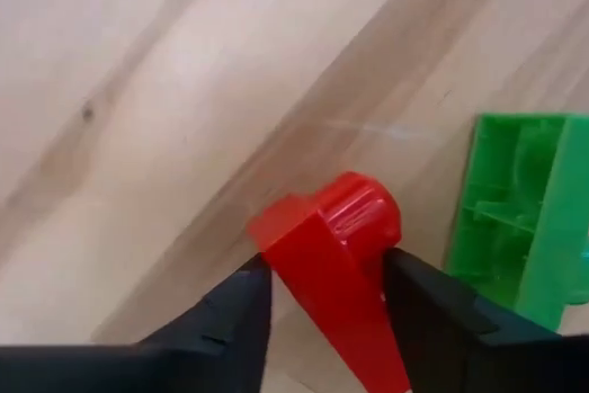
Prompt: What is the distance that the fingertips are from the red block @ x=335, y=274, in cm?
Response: The gap between the jaw tips and the red block @ x=335, y=274 is about 2.6 cm.

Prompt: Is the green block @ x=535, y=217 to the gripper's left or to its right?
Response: The lateral correction needed for the green block @ x=535, y=217 is to the right.

